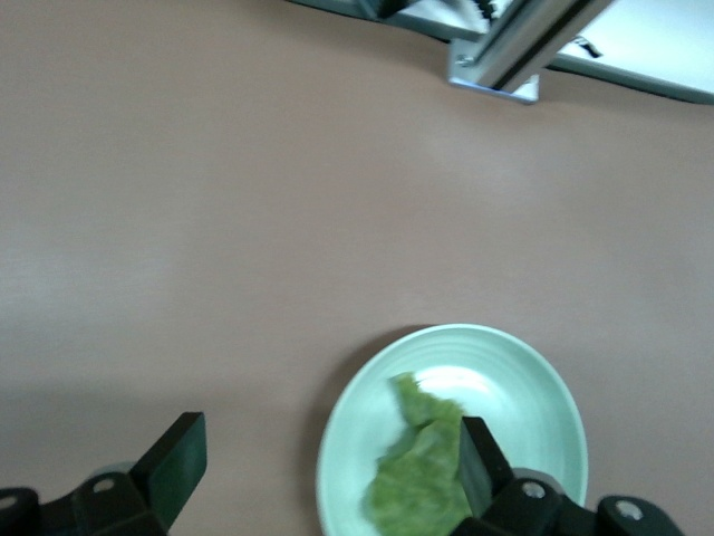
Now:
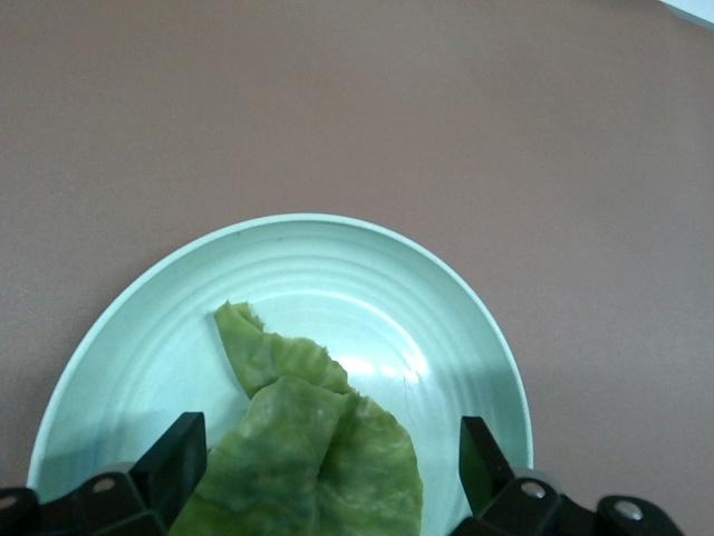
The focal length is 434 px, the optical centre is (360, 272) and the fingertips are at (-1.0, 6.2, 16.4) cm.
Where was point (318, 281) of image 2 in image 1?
[453, 357]
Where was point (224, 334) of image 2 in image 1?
[403, 393]
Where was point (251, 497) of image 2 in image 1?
[419, 487]
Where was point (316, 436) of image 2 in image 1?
[455, 455]
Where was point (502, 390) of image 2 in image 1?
[567, 426]
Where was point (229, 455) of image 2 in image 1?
[407, 463]
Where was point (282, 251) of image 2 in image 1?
[433, 341]
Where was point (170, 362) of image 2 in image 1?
[375, 409]
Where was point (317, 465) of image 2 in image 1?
[454, 472]
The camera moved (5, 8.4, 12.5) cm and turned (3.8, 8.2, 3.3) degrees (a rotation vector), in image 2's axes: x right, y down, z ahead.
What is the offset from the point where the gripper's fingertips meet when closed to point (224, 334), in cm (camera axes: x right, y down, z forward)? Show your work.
Same point in image 1: (403, 393)
Lens distortion: small
Without the rotation = (403, 393) rotated by (-3.8, -8.2, -3.3) degrees = (349, 423)
Disparity in x = 349 - 224 = 125 px
Pixels from centre = 349 - 360 = -11 px
Depth = (focal length * move right - pixels from centre * move ahead) / disparity = (434 * 5 - (-11) * 12.5) / 125 = (2170 - (-137.5)) / 125 = 2307.5 / 125 = 18.5 cm
Right of the camera = (x - centre x) * depth / focal length = (224 - 360) * 18.5 / 434 = -5.8 cm
Down from the camera = (y - centre y) * depth / focal length = (334 - 272) * 18.5 / 434 = 2.6 cm
Offset = (right, down, depth) - fingertips = (-5.8, 2.6, 18.5) - (-1.0, 6.2, 16.4) = (-4.8, -3.6, 2.1) cm
Would closing now pinch that exact spot? no
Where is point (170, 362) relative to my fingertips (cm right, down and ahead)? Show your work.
Same point in image 1: (375, 409)
Lens distortion: small
Without the rotation = (375, 409) rotated by (-3.8, -8.2, -3.3) degrees = (321, 443)
Disparity in x = 321 - 170 = 151 px
Pixels from centre = 321 - 360 = -39 px
Depth = (focal length * move right - pixels from centre * move ahead) / disparity = (434 * 5 - (-39) * 12.5) / 151 = (2170 - (-487.5)) / 151 = 2657.5 / 151 = 17.6 cm
Right of the camera = (x - centre x) * depth / focal length = (170 - 360) * 17.6 / 434 = -7.7 cm
Down from the camera = (y - centre y) * depth / focal length = (362 - 272) * 17.6 / 434 = 3.6 cm
Offset = (right, down, depth) - fingertips = (-7.7, 3.6, 17.6) - (-1.0, 6.2, 16.4) = (-6.7, -2.6, 1.2) cm
Would closing now pinch that exact spot? no
